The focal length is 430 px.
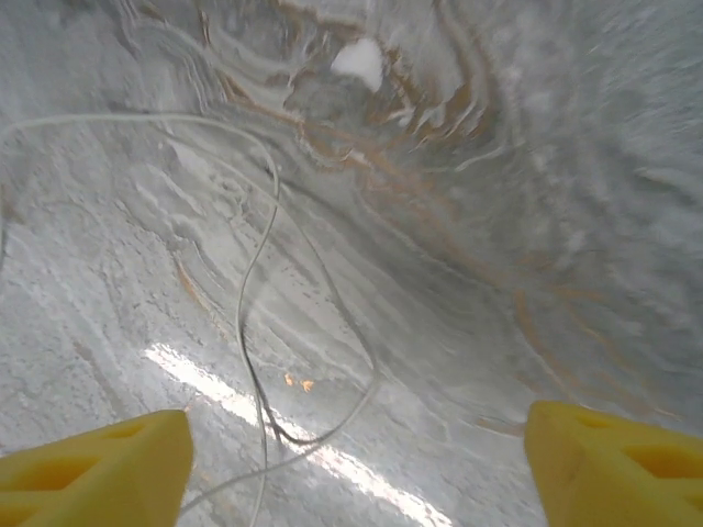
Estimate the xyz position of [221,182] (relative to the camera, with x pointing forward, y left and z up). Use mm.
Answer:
(174, 53, 33)

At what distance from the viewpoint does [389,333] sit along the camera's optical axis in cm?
16.3

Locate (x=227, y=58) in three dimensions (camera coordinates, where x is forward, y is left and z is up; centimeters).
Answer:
(17.4, 5.1, 8.4)

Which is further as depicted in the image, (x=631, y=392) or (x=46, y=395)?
(x=46, y=395)

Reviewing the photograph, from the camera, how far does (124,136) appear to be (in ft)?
0.593

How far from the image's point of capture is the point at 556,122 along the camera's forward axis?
0.506 feet

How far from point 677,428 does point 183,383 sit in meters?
0.184

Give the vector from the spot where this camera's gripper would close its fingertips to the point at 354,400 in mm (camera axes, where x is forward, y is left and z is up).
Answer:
(71, 1, -17)

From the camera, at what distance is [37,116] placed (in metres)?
0.187

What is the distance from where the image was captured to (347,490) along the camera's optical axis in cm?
16.5

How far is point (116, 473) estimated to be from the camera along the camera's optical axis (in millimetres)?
67

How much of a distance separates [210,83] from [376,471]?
0.168 metres

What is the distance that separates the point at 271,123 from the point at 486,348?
4.72 inches

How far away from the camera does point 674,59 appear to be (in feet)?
0.486

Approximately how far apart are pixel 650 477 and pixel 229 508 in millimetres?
160

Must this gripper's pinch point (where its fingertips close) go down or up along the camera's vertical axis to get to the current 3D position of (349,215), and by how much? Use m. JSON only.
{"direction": "up", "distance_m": 0.054}

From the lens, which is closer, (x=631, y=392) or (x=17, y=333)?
(x=631, y=392)

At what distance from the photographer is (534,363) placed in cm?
15.5

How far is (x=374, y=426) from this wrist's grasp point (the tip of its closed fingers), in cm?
7.5

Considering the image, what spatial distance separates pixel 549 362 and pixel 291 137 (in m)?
0.129

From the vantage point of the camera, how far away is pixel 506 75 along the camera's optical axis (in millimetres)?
157

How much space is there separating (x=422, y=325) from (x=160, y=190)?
12.0 cm

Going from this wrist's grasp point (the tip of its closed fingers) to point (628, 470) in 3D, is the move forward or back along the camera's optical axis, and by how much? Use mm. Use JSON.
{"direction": "back", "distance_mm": 31}

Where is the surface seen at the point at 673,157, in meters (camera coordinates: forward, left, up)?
(0.148, -0.112, 0.037)
